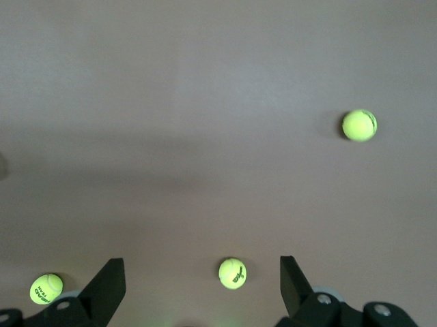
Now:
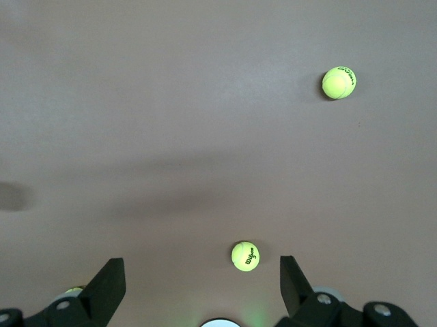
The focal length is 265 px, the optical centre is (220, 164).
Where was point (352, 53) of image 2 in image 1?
[377, 98]
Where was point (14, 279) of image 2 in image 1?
out of view
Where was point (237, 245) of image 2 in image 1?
[226, 261]
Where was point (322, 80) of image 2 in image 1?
[344, 118]
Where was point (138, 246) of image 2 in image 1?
[126, 244]
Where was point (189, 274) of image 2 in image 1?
[172, 280]
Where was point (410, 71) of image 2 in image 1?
[426, 128]
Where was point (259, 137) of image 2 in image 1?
[270, 160]
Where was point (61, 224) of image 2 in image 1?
[49, 207]
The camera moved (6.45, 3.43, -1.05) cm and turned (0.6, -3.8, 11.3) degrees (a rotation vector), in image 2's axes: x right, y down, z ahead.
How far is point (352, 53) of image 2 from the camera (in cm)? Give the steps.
In image 1: (377, 98)
Lens distortion: small
With the camera's turn undone = (377, 98) rotated by (-0.6, 3.8, -11.3) degrees = (384, 66)
Disparity in x = 384 - 352 = 32 px
Pixels from centre = 384 - 220 = 164 px
Depth = (focal length × move right - pixels from centre × move ahead) / disparity = (265 × 6.45 - 164 × (-1.05)) / 32 = (1709.25 - (-172.2)) / 32 = 1881.45 / 32 = 58.8 cm
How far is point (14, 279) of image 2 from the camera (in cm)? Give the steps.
In image 1: out of view, so can't triangulate
Depth ≈ 70.9 cm
